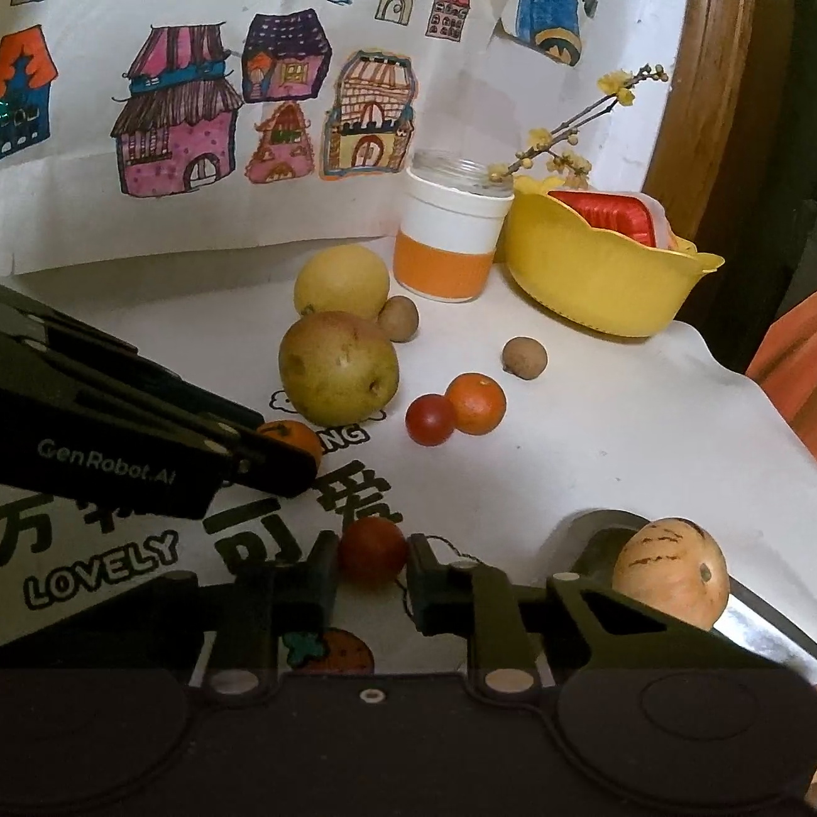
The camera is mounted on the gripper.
distance camera to the small dark red fruit at x=431, y=412	22 cm.
Euclidean distance the white-and-orange jar at x=455, y=211 to the small dark red fruit at x=431, y=412	17 cm.
the white-and-orange jar camera range	30 cm.
